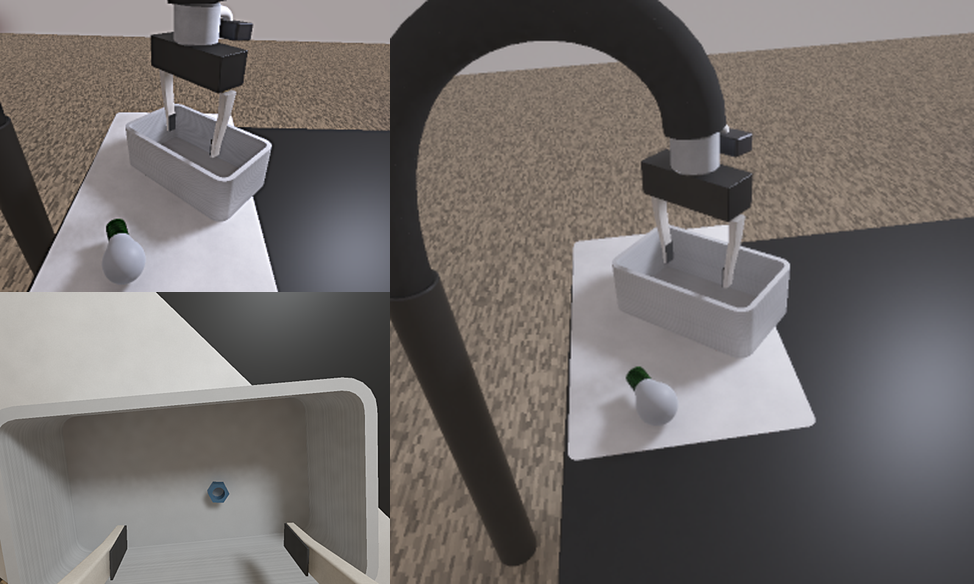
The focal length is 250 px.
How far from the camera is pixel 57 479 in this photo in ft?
0.65

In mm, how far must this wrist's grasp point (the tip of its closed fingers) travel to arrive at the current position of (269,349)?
159

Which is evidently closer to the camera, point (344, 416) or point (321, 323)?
point (344, 416)

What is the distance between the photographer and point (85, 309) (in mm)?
207

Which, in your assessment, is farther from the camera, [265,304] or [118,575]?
[265,304]

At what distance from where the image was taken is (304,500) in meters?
0.23

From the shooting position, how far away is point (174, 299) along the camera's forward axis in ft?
0.68

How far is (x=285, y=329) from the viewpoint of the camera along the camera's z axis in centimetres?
21.3

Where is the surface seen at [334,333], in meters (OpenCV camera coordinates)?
(0.119, -0.089, 0.214)

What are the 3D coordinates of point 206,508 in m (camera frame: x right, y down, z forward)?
(0.010, 0.063, 0.224)

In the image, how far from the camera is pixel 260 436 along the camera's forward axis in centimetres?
21.8

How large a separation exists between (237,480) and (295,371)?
10.7 cm

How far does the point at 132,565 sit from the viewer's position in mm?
197

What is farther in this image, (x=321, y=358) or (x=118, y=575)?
(x=321, y=358)

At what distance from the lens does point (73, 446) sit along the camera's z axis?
8.49 inches

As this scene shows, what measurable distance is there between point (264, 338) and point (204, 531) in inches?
6.96

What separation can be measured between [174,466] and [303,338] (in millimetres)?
155

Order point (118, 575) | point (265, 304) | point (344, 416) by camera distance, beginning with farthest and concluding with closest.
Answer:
point (265, 304), point (118, 575), point (344, 416)

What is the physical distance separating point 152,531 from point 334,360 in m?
0.22

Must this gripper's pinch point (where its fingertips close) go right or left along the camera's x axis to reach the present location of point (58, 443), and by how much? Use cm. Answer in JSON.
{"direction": "left", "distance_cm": 11.8}

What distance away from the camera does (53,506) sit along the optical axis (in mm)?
191

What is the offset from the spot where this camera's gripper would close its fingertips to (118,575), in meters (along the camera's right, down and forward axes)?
(-0.063, 0.043, 0.036)

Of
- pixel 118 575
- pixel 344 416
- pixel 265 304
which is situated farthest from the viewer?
pixel 265 304

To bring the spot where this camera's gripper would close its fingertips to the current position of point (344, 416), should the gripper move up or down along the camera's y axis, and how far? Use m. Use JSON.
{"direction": "up", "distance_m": 0.072}

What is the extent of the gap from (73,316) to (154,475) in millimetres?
148

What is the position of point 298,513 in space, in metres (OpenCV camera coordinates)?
(0.093, 0.068, 0.226)

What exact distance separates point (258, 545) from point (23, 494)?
0.581 ft
